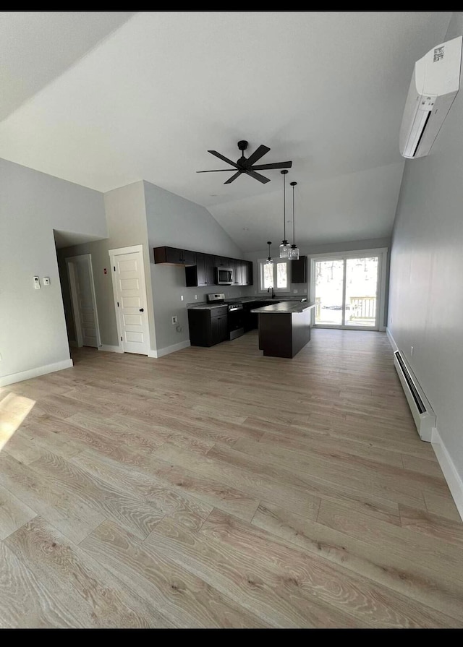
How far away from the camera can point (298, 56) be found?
2.17 m

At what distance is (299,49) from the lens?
210cm

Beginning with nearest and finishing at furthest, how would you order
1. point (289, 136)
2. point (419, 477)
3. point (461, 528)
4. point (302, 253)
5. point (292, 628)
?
point (292, 628)
point (461, 528)
point (419, 477)
point (289, 136)
point (302, 253)

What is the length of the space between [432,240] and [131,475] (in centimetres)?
319

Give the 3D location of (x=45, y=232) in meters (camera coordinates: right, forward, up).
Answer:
(-3.17, 4.21, 1.56)

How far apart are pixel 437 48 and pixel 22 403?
4893mm

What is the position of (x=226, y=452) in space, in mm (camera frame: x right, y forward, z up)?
(-44, 1990, -1039)

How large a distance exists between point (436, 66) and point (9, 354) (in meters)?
5.58

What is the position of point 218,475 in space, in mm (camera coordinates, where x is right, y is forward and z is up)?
(-95, 1747, -1077)

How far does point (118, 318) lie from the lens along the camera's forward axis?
17.6 feet

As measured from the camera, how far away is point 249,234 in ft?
24.1

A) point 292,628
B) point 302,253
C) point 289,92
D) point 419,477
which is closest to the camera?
point 292,628

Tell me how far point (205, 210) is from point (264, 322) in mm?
3568

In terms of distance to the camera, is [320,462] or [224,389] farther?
[224,389]

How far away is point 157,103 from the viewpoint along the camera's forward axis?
8.89 feet

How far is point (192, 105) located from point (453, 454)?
3.94 m

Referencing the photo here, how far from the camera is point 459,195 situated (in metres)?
1.60

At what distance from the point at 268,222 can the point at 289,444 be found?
5903 millimetres

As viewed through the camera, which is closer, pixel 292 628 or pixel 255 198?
pixel 292 628

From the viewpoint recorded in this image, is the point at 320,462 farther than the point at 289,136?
No

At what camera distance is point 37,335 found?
4.14 meters

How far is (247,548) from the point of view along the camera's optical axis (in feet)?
4.11

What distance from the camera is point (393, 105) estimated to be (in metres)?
2.82
